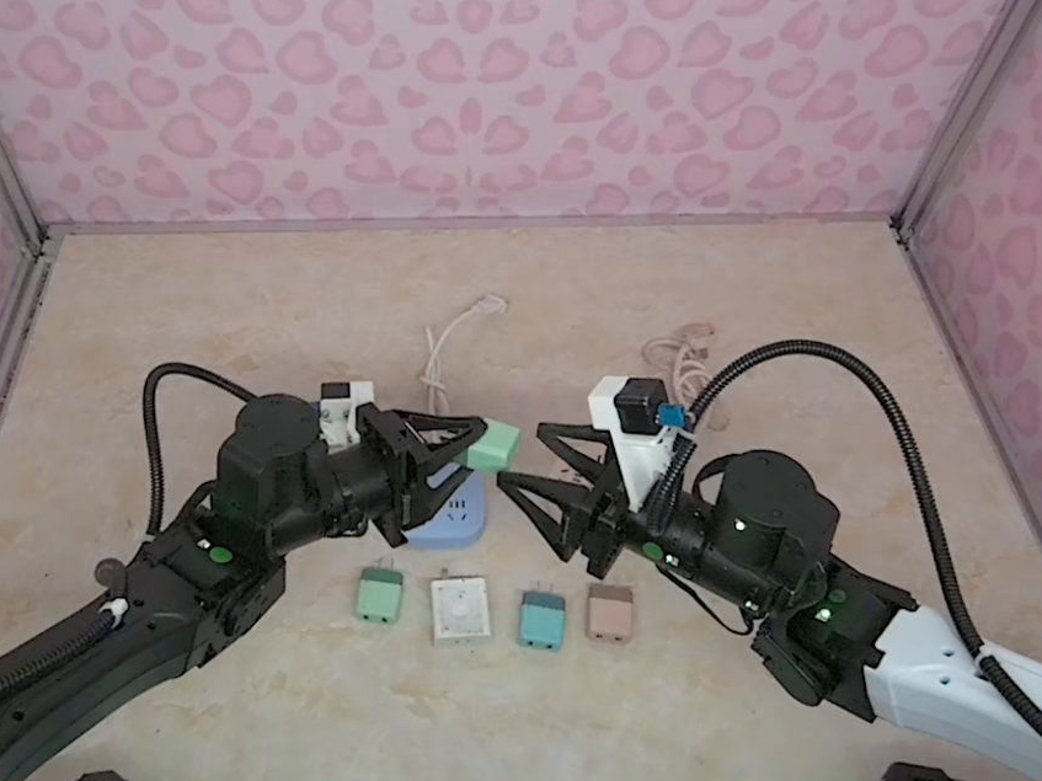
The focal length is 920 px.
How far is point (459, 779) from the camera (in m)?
0.807
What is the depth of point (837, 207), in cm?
125.6
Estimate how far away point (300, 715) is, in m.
0.842
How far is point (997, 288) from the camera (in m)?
1.104
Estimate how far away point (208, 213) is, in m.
1.253
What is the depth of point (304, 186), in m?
1.226
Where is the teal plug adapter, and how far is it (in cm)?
(541, 622), 87.2 cm
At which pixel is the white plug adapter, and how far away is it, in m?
(463, 611), 0.871 m
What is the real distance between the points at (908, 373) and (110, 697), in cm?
94.4
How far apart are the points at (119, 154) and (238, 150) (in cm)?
15.1
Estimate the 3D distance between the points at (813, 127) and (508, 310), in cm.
44.9
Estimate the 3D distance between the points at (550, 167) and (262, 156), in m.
0.373
